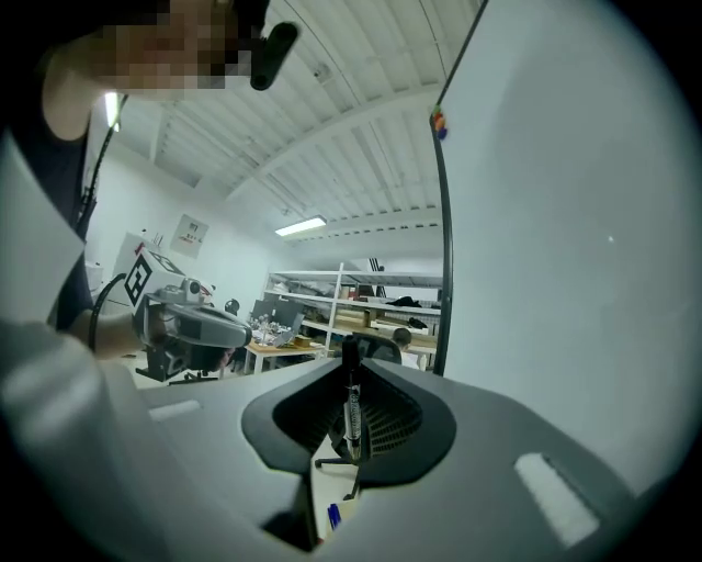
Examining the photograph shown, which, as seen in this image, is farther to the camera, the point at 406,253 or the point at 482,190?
the point at 406,253

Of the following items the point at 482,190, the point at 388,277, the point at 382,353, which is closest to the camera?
the point at 482,190

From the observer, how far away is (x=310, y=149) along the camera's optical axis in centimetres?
151.9

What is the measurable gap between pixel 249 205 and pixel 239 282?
142.7cm

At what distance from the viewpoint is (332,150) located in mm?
1521

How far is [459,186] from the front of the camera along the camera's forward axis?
20.4 centimetres

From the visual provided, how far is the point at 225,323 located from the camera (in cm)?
16.0

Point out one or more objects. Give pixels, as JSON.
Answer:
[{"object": "thin black marker", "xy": [352, 413]}]

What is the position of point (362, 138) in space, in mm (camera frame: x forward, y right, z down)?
(1342, 93, -1365)

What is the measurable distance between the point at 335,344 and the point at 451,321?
7.908 ft

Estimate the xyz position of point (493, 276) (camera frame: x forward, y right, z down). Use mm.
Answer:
(137, 139, -3)

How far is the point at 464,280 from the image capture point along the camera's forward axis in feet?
0.587

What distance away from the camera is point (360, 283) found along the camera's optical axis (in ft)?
9.012

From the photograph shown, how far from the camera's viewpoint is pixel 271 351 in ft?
4.737

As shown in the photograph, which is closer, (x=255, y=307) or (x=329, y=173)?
(x=329, y=173)

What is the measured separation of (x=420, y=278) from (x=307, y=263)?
2.842 metres

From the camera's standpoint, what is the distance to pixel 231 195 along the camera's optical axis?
213.8cm

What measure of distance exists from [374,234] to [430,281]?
1.409 m
